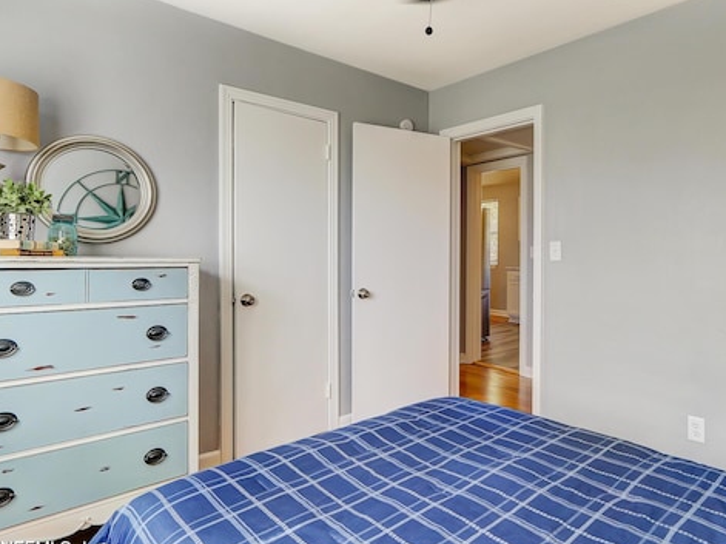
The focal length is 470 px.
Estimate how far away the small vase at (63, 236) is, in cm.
195.4
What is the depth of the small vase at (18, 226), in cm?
180.9
